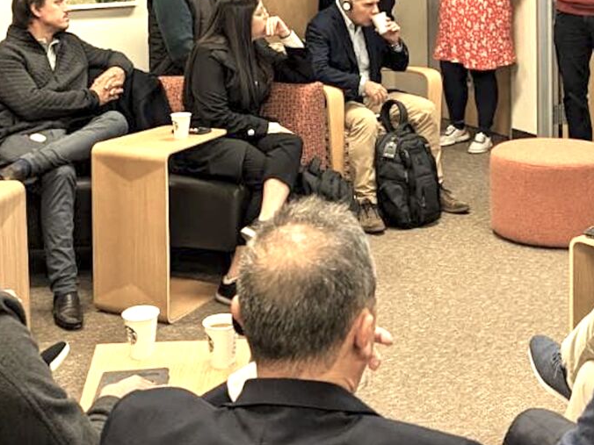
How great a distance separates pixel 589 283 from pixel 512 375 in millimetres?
409

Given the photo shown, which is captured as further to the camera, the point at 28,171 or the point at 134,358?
the point at 28,171

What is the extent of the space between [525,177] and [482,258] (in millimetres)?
406

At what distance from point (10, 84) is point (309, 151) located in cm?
143

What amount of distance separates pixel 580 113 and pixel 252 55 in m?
2.37

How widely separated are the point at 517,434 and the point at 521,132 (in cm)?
607

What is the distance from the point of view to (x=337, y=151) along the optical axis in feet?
24.0

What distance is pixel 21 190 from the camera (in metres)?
5.70

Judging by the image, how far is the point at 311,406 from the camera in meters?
2.06

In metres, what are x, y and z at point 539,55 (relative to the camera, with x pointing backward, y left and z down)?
(-8.88, -1.40, -0.96)

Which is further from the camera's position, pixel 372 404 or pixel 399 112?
pixel 399 112

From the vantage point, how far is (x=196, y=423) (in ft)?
6.84

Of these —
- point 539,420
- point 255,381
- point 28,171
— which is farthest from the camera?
point 28,171

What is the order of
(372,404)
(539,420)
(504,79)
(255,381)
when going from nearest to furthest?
1. (255,381)
2. (539,420)
3. (372,404)
4. (504,79)

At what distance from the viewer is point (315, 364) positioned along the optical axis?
2174mm

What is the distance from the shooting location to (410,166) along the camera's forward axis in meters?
7.33

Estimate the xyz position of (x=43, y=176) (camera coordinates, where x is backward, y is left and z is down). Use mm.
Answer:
(-6245, 1011, -183)

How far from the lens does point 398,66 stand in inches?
314

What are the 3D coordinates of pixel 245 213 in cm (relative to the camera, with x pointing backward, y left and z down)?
(-641, 21, -4)

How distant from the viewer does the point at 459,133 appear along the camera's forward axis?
9334 millimetres

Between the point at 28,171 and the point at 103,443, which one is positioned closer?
the point at 103,443

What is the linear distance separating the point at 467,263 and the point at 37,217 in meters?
1.85

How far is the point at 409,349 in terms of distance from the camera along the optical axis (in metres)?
5.52
